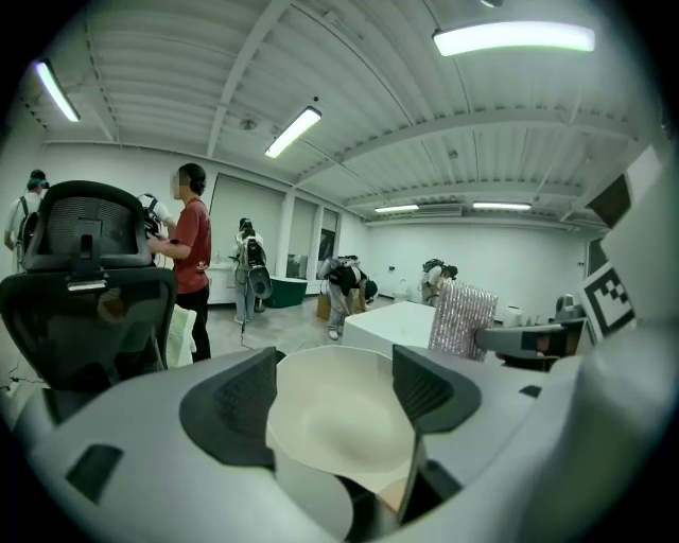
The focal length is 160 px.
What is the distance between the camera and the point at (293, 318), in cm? That's 259.9 cm.
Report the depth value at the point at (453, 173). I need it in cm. Around 223.6 cm.
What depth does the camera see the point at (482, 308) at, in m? The camera is 0.160 m from the point at (482, 308).
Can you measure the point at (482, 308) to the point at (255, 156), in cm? 354.1 cm or so.
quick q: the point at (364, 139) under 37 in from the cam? No
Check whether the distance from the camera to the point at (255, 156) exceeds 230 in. No
